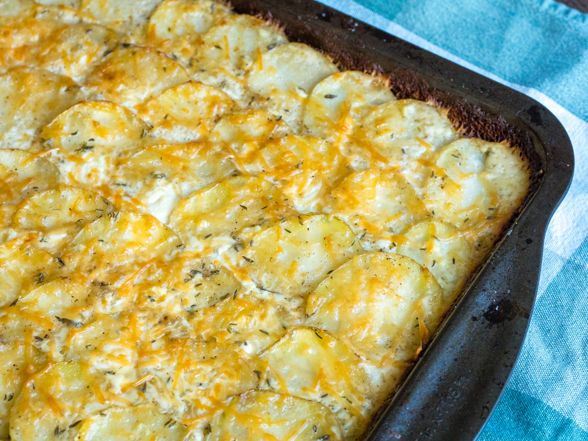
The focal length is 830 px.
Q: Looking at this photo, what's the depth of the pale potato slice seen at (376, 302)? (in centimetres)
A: roughly 36.1 cm
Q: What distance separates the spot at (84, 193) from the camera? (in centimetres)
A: roughly 39.1 cm
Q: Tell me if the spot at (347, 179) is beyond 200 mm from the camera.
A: yes
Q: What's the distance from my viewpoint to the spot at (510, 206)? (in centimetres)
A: roughly 39.0 cm
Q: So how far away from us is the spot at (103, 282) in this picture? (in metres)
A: roughly 0.372 m
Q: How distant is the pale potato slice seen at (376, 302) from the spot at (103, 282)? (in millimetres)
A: roughly 122 mm
